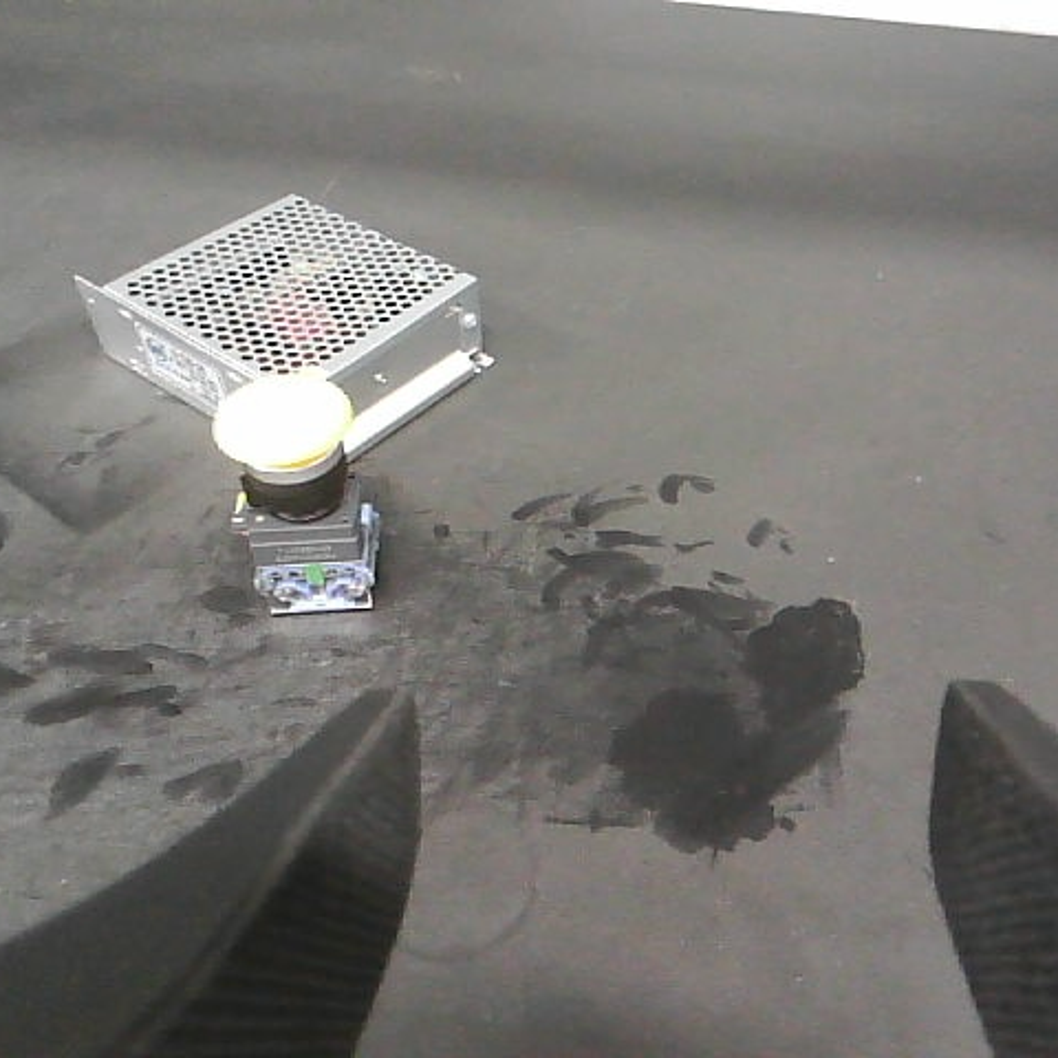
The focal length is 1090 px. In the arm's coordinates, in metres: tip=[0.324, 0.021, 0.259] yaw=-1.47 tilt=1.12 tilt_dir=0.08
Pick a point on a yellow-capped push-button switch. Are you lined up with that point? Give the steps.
Yellow-capped push-button switch: pixel (294, 472)
Spot straight below the gripper: below the image
Error right in the image ≈ -0.104 m
Error up in the image ≈ 0.163 m
Image right, in the arm's axes = (cos(yaw), sin(yaw)) = (cos(-1.47), sin(-1.47)) = (0.101, -0.995)
Image up, in the arm's axes = (-sin(yaw), cos(yaw)) = (0.995, 0.101)
Move = error right * image right + error up * image up = -0.104 * (0.101, -0.995) + 0.163 * (0.995, 0.101) = (0.152, 0.120) m
New position = tip + move = (0.324, 0.021) + (0.152, 0.120) = (0.476, 0.141) m
Distance to move = sqrt(0.152^2 + 0.120^2) = 0.194 m
Lined up (within 0.02 m)? 0.194 >= 0.02, so no
